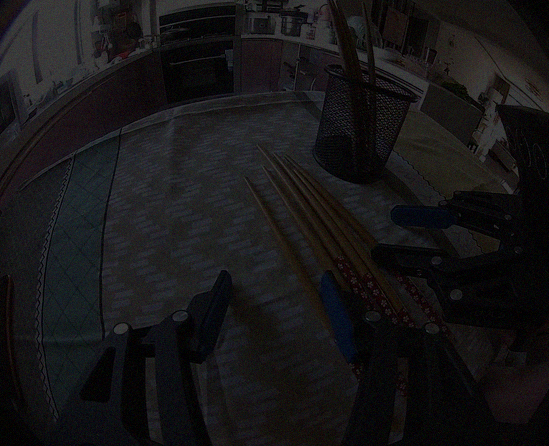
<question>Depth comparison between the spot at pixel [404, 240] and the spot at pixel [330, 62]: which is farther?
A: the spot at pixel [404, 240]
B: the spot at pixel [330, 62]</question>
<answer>B</answer>
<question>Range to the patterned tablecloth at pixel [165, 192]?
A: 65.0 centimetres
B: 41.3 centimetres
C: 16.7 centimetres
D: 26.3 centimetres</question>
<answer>C</answer>
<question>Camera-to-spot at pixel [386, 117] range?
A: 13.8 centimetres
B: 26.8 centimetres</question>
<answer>A</answer>
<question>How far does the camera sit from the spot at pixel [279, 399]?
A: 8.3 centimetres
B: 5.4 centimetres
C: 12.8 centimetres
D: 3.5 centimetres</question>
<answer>A</answer>
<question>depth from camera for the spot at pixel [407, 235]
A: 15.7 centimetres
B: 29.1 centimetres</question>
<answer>A</answer>
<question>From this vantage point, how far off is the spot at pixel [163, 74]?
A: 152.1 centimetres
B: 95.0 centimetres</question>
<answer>A</answer>
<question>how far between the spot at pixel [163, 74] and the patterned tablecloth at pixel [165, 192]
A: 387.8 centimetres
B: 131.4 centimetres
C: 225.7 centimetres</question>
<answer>C</answer>
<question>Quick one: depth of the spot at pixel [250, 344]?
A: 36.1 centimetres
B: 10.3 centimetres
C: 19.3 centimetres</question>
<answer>B</answer>
